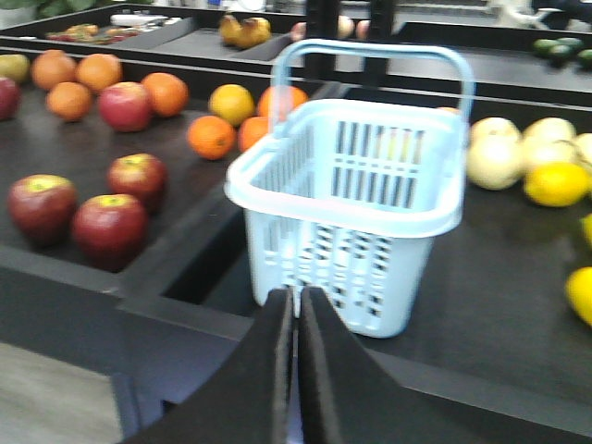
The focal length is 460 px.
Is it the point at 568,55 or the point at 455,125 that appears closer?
the point at 455,125

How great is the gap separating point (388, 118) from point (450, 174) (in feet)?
0.565

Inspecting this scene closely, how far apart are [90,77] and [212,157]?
0.488 meters

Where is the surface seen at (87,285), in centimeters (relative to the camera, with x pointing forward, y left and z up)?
(39.6, 17.8, -6.6)

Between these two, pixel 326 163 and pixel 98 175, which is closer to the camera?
pixel 326 163

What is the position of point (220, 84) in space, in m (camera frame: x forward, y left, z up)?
(1.068, 0.172, 0.290)

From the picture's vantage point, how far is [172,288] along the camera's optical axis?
1.360 ft

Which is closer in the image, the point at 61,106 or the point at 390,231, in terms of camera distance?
the point at 390,231

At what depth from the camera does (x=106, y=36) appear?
1657mm

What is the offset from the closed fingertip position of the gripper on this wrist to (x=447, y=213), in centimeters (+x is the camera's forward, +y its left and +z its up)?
(22.8, -11.6, 2.7)

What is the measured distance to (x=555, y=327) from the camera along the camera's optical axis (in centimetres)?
46.0

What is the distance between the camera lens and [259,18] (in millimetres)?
1640

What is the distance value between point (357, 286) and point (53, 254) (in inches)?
14.69

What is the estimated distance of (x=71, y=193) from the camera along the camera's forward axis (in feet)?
1.845

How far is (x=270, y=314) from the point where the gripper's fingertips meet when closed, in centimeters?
2.3

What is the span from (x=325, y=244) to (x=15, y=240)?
413 mm

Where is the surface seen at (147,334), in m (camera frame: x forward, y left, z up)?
(0.378, 0.121, -0.103)

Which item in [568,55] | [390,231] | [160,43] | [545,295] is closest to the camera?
[390,231]

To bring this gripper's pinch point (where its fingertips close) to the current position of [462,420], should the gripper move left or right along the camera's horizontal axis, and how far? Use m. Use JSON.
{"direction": "right", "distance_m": 0.111}

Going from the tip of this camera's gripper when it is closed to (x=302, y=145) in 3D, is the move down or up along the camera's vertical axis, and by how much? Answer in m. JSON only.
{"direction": "up", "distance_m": 0.109}

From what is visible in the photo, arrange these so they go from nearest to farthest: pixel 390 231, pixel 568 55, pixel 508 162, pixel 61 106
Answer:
pixel 390 231 < pixel 508 162 < pixel 61 106 < pixel 568 55

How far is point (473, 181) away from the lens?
71.4 centimetres

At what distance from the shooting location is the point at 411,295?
41.1 cm

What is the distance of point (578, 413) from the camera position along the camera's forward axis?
30.0cm

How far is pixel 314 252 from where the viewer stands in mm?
401

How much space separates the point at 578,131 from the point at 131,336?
0.852 meters

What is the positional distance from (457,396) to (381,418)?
27.9cm
